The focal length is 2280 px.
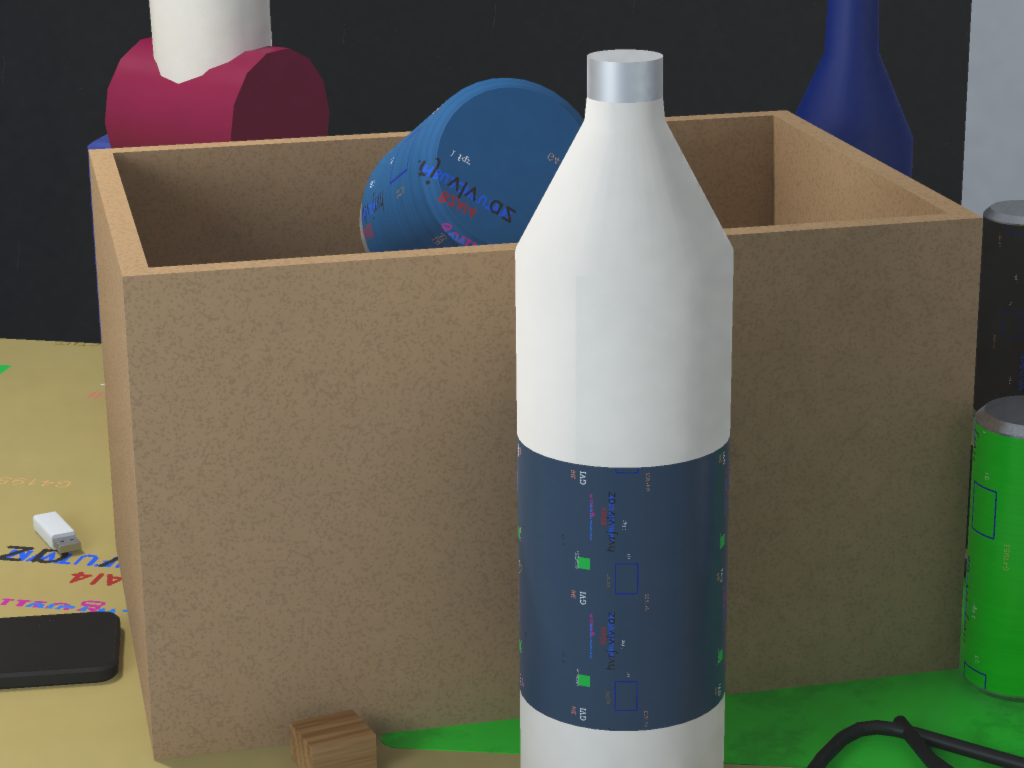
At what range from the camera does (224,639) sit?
0.995 m

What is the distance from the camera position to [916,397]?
1.037m

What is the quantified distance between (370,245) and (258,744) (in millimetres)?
261

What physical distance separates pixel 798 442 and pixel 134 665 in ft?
1.106

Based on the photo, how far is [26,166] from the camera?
3550mm

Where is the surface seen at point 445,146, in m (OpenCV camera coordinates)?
(-0.030, -0.107, 1.033)

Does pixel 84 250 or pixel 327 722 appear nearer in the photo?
pixel 327 722

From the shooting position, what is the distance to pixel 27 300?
11.837 feet

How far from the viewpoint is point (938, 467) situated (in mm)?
1050

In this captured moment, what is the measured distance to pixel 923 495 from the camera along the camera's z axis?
1.053 metres

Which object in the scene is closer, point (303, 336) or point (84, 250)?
point (303, 336)

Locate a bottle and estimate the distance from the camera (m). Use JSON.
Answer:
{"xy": [623, 444], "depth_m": 0.899}

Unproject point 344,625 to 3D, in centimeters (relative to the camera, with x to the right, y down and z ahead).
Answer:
(-7.4, 10.6, 100.6)

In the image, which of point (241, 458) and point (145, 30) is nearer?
point (241, 458)

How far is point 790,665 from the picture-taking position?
1064mm

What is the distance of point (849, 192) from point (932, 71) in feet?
11.447

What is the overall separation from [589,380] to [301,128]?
0.583 m

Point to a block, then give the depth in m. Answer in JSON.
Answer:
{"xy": [333, 742], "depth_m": 0.980}

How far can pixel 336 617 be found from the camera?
1.004 m
